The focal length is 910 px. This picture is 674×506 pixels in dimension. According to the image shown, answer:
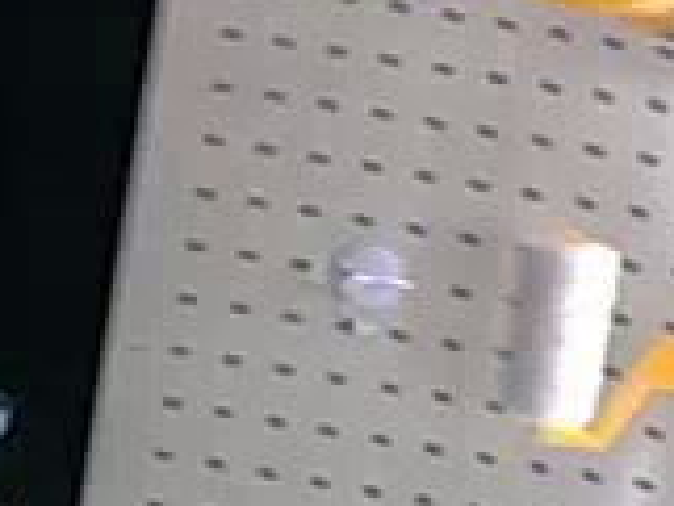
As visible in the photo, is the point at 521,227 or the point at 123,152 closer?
the point at 521,227

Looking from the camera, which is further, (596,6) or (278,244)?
(278,244)

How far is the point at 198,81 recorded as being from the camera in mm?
496

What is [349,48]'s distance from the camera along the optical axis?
0.48 metres

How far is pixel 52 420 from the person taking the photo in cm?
55.4

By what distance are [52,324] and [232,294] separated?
116 millimetres

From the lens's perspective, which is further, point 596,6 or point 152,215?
point 152,215

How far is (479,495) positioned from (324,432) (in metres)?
0.09

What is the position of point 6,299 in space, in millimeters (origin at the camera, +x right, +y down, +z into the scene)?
(-188, 25, 552)

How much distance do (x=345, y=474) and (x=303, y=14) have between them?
25.0cm

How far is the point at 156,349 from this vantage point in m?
0.52

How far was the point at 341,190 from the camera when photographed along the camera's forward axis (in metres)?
0.49

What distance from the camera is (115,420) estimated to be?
523 millimetres

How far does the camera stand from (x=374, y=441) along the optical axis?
0.50 m

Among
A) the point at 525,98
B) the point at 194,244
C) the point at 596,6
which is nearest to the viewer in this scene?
the point at 596,6

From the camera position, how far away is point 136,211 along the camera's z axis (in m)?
0.51

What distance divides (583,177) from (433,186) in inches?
3.17

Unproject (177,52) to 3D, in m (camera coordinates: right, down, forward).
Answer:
(-0.085, -0.109, 0.496)

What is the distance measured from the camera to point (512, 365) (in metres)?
0.39

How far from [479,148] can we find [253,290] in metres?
0.14

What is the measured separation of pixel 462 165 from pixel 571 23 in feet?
0.31

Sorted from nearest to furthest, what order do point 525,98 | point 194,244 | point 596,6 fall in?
point 596,6
point 525,98
point 194,244

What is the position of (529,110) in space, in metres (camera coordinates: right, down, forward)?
(0.103, -0.076, 0.470)
